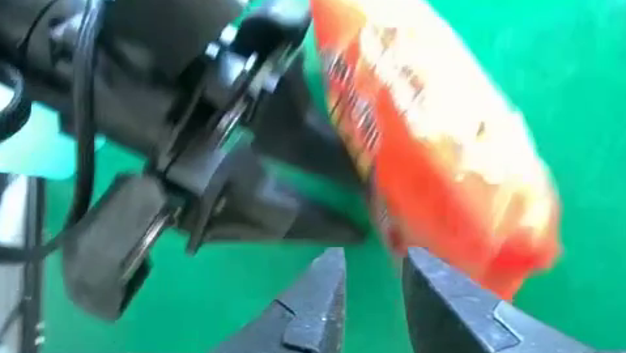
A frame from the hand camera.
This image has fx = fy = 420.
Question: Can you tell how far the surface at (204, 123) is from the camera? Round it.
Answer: I'd say 18 cm.

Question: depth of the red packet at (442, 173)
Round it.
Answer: The red packet at (442, 173) sits about 12 cm away.

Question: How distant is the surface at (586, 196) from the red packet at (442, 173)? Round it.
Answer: Best guess: 9 cm.

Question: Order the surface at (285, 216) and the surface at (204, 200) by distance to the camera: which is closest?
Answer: The surface at (204, 200).

